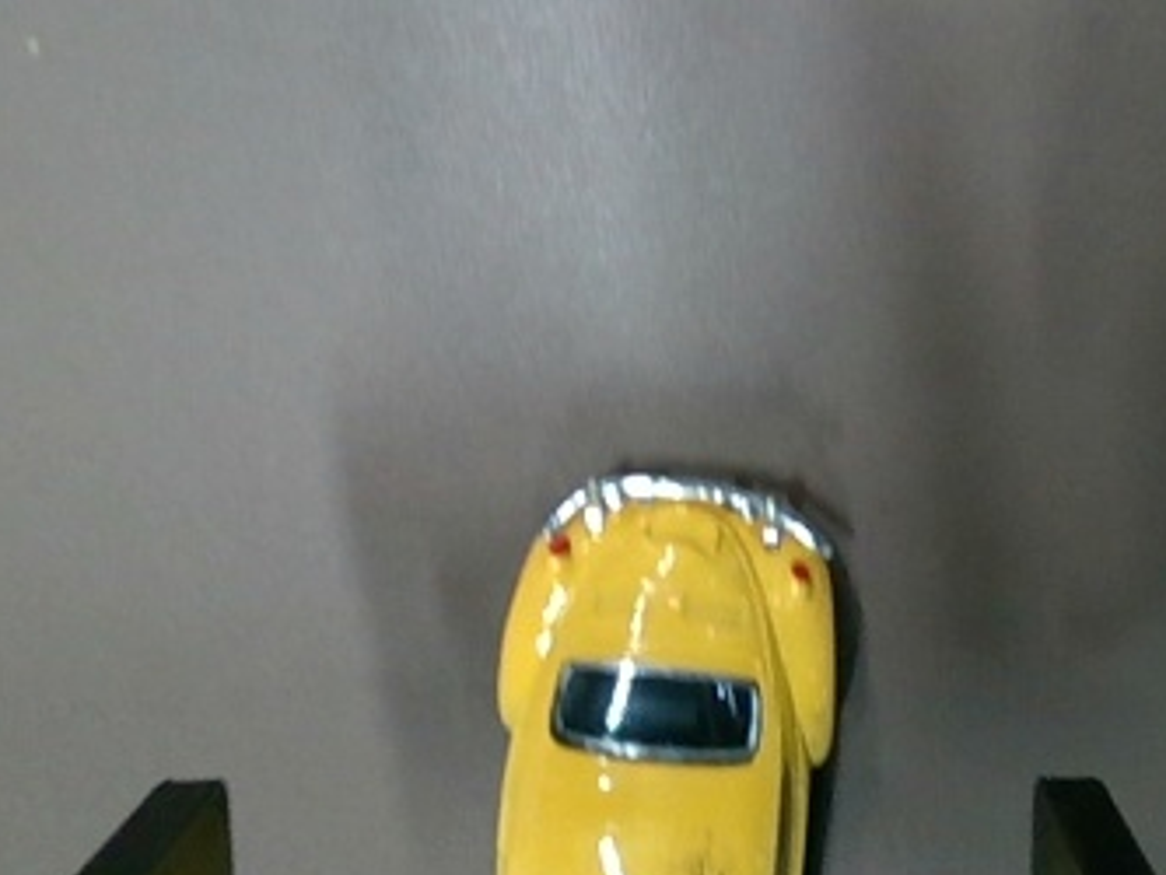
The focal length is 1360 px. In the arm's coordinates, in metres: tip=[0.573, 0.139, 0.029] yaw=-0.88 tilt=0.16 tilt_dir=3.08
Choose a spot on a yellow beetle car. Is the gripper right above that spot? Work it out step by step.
Yellow beetle car: at (667, 645)
Going straight down, the gripper lands at: (636, 804)
Gap right in the picture ≈ 0.003 m
Gap up in the picture ≈ 0.018 m
Picture right, in the arm's axes = (cos(yaw), sin(yaw)) = (cos(-0.88), sin(-0.88)) = (0.637, -0.771)
Picture up, in the arm's axes = (-sin(yaw), cos(yaw)) = (0.771, 0.637)
Move = gap right · picture right + gap up · picture up = 0.003 · (0.637, -0.771) + 0.018 · (0.771, 0.637) = (0.016, 0.009) m
Goal = tip + move = (0.573, 0.139) + (0.016, 0.009) = (0.589, 0.148) m
Distance to move = √(0.016² + 0.009²) = 0.018 m
Lined up (within 0.02 m)? 0.018 < 0.02, so yes
